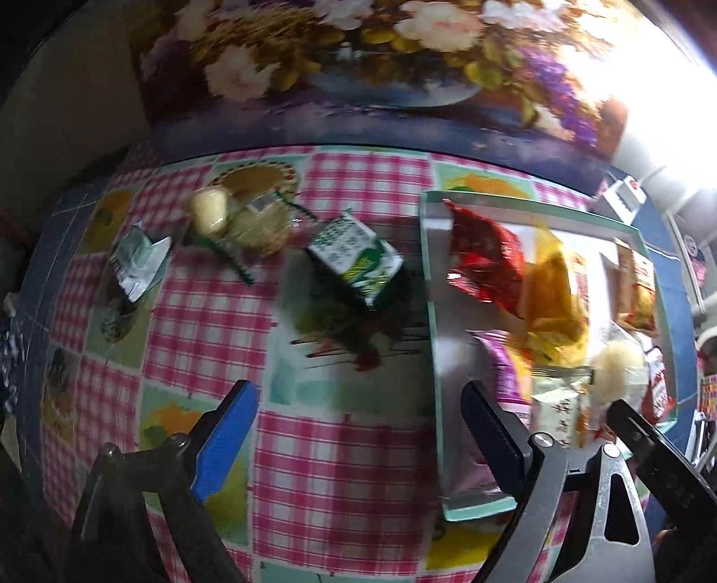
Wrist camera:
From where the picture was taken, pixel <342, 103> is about 8.6 inches away.
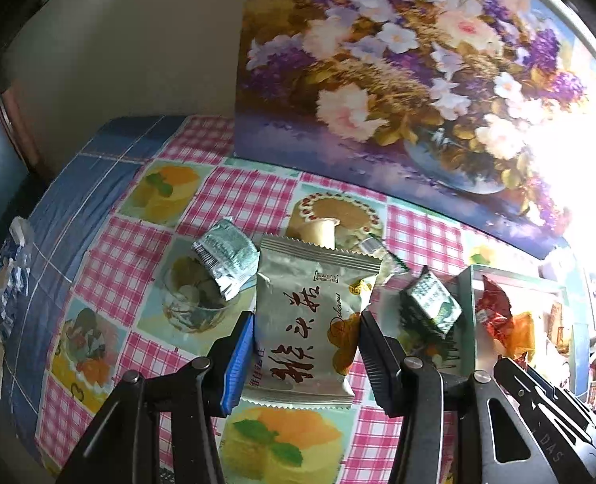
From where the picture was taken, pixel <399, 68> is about 8.1 inches away.
